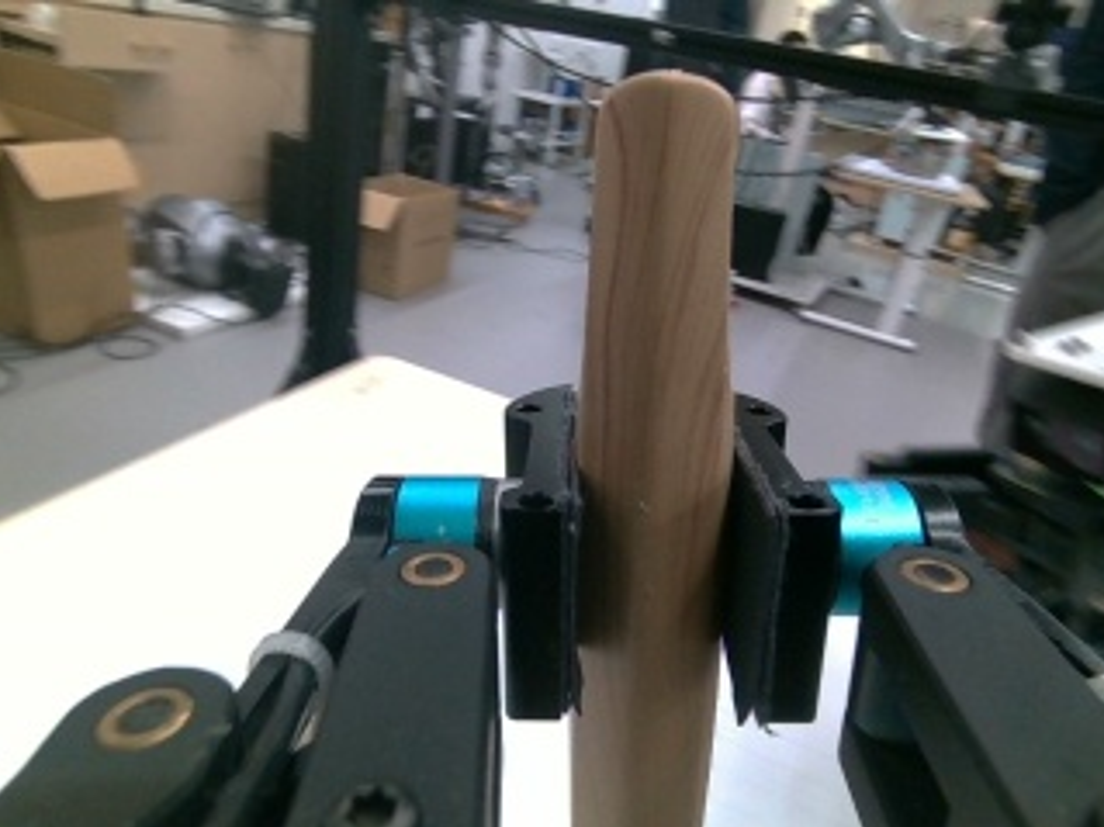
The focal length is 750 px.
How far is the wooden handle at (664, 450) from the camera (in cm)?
8.9
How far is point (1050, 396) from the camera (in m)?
0.279
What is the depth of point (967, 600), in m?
0.067
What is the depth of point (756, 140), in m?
3.440
